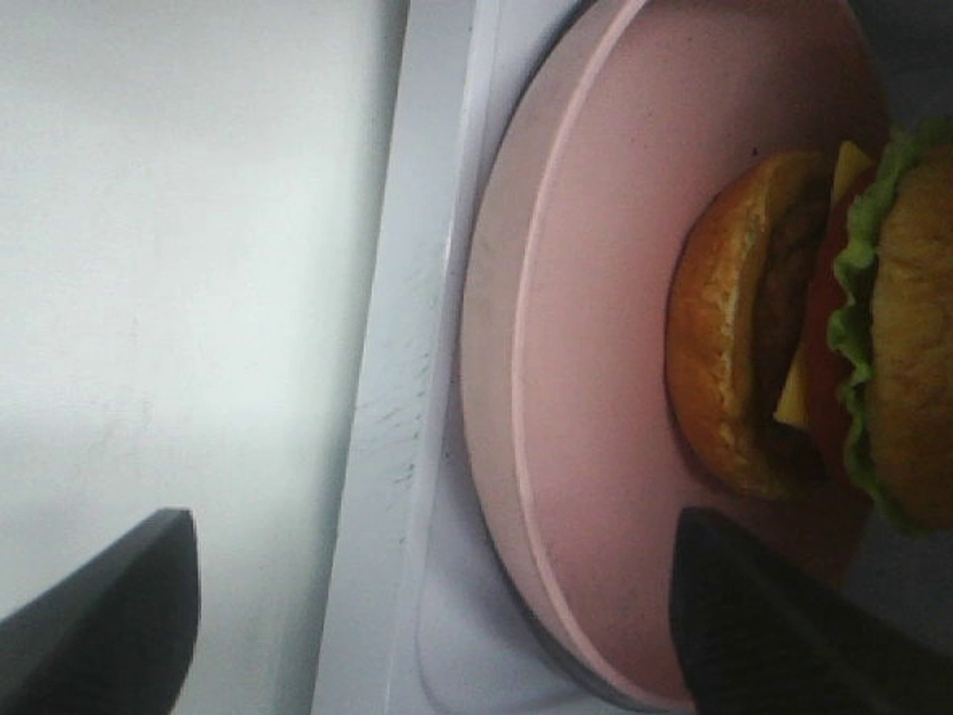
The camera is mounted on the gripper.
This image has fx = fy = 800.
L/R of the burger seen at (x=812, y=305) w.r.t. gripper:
right
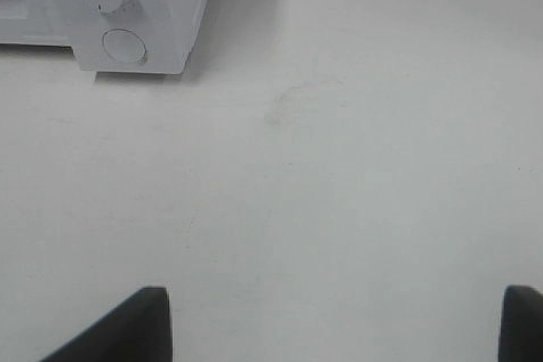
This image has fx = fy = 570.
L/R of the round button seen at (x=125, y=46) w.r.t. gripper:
left
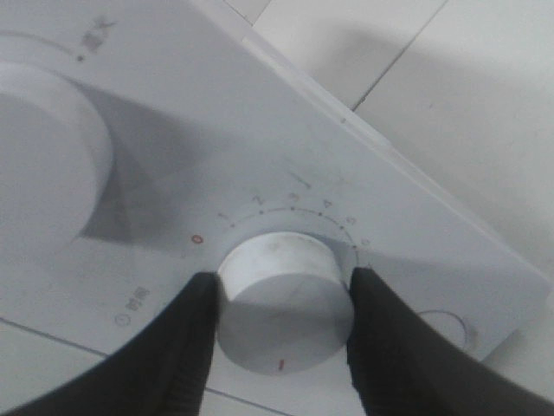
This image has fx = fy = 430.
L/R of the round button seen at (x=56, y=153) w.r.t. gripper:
left
